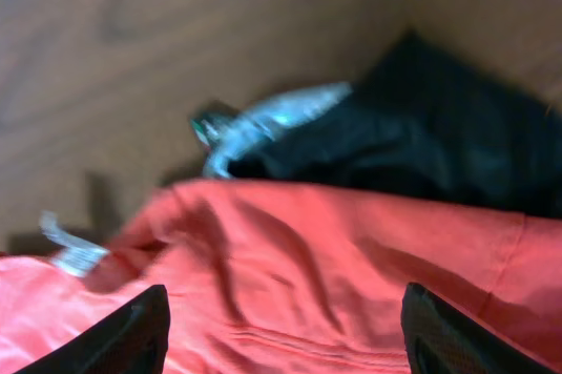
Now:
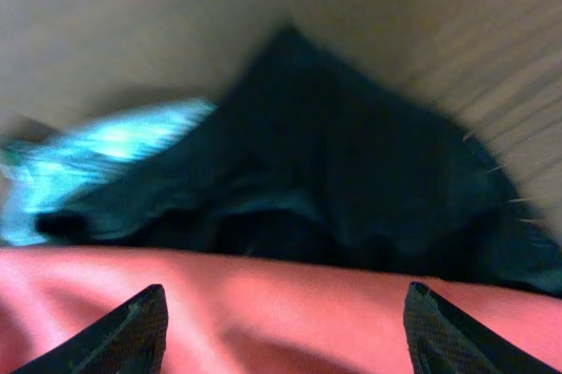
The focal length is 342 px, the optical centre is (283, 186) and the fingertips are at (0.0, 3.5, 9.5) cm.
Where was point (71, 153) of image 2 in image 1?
[249, 122]
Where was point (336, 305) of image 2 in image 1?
[440, 226]
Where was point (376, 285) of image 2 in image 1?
[471, 214]
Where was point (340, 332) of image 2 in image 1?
[442, 245]
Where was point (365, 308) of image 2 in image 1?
[461, 229]
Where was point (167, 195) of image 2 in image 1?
[315, 153]
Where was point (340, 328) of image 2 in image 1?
[442, 242]
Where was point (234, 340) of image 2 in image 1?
[367, 245]
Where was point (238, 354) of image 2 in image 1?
[369, 254]
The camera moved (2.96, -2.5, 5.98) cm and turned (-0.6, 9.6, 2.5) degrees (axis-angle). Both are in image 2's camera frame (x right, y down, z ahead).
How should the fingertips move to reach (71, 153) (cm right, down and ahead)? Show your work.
Match in image 1: (249, 122)
Lens distortion: small
Without the rotation = (249, 122) rotated by (0.6, -9.6, -2.5) degrees = (186, 119)
Shift in x = 186 - 71 = 115 px
Pixels from centre = 186 - 283 = -97 px
Depth = (focal length × move right - pixels from centre × move ahead) / shift = (342 × 2.96 - (-97) × 5.98) / 115 = (1012.32 - (-580.06)) / 115 = 1592.38 / 115 = 13.8 cm
Right of the camera = (x - centre x) × depth / focal length = (71 - 283) × 13.8 / 342 = -8.6 cm
Down from the camera = (y - centre y) × depth / focal length = (153 - 186) × 13.8 / 342 = -1.3 cm
From the fingertips = (right, down, depth) - fingertips = (-8.6, -1.3, 13.8) - (0.0, 3.5, 9.5) = (-8.6, -4.8, 4.3) cm
Between the fingers? no
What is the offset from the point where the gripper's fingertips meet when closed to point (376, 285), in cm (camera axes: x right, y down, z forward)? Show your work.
Match in image 1: (471, 214)
Lens distortion: small
Without the rotation = (471, 214) rotated by (0.6, -9.6, -2.5) degrees = (403, 202)
Shift in y = 202 - 285 = -83 px
Pixels from centre = 202 - 186 = 16 px
Depth = (focal length × move down - pixels from centre × move ahead) / shift = (342 × (-2.5) - 16 × 5.98) / (-83) = (-855 - 95.68) / (-83) = -950.68 / (-83) = 11.5 cm
Right of the camera = (x - centre x) × depth / focal length = (376 - 283) × 11.5 / 342 = 3.1 cm
Down from the camera = (y - centre y) × depth / focal length = (285 - 186) × 11.5 / 342 = 3.3 cm
From the fingertips = (right, down, depth) - fingertips = (3.1, 3.3, 11.5) - (0.0, 3.5, 9.5) = (3.1, -0.2, 2.0) cm
Between the fingers? no
